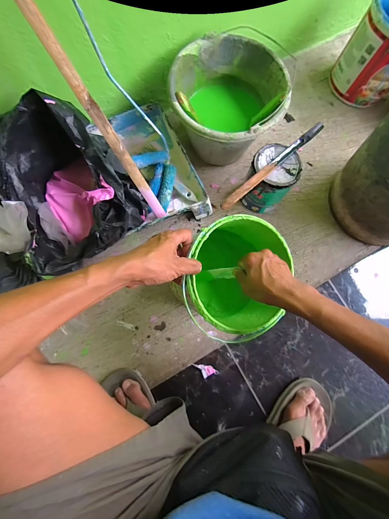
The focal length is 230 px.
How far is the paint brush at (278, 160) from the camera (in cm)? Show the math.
Edges: (221, 208), (322, 124)
Actual size across the line of sight ~ 27.4 cm
Size in pixels = sqrt((322 - 221)**2 + (208 - 124)**2) = 131 px
Distance = focal length * actual size / size in pixels = 230 * 27.4 / 131 = 48.1 cm
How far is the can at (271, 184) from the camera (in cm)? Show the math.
Edges: (283, 144), (260, 213)
Actual size across the line of sight ~ 17.4 cm
Size in pixels = sqrt((283 - 260)**2 + (213 - 144)**2) = 73 px
Distance = focal length * actual size / size in pixels = 230 * 17.4 / 73 = 54.8 cm
